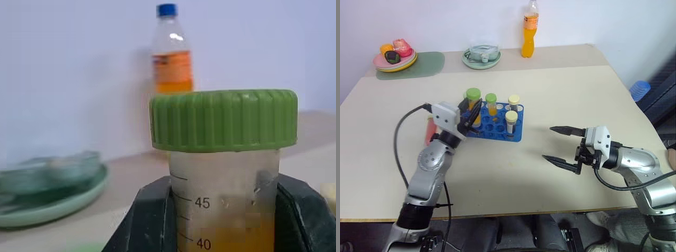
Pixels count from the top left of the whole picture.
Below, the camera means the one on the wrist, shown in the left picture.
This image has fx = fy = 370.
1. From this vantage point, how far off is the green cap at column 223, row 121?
0.073 meters
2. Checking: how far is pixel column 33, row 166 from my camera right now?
0.488 meters
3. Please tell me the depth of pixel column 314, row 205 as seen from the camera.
0.073 meters
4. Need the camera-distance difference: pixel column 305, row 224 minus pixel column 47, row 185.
-0.403 meters
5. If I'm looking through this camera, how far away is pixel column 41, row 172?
0.473 meters
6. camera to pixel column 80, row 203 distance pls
0.474 meters
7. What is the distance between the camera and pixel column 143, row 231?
0.069 meters
